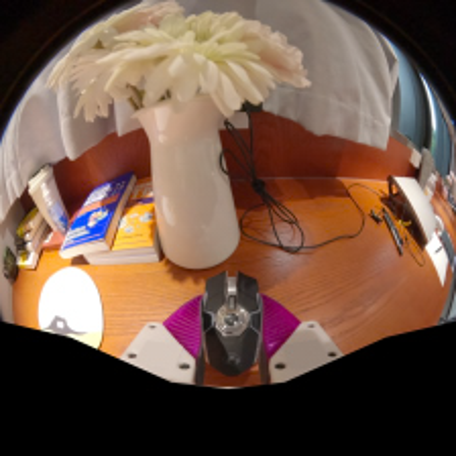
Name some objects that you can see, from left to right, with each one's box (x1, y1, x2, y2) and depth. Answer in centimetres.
1. blue book: [59, 173, 136, 259]; 24.5 cm
2. yellow book: [112, 177, 157, 250]; 26.7 cm
3. white vase: [134, 96, 240, 269]; 21.3 cm

